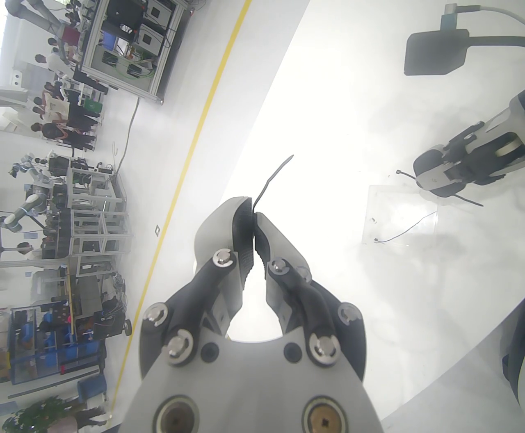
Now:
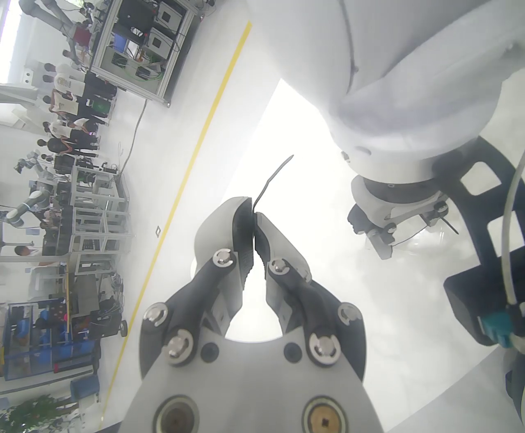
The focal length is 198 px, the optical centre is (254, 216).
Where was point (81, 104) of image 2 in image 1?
[73, 104]
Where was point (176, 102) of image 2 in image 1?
[170, 99]
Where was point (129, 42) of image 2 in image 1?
[119, 40]
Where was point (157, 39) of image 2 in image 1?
[147, 35]
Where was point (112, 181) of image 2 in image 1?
[108, 182]
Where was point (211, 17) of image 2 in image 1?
[201, 10]
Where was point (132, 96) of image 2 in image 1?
[124, 94]
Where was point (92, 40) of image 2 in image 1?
[82, 40]
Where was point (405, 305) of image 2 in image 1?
[401, 296]
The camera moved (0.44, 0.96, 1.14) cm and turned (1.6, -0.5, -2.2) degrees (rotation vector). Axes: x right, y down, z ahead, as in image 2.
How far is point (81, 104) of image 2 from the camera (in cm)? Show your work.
In image 1: (73, 104)
Lens distortion: too large to triangulate
Depth ~ 432.5 cm
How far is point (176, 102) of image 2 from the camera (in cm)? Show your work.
In image 1: (170, 99)
Lens distortion: small
With the camera's turn undone = (170, 99) rotated by (-1.6, 0.5, 2.2) degrees = (178, 104)
Parallax in x = 178 - 176 = 2 px, too small to triangulate
Depth ~ 256.1 cm
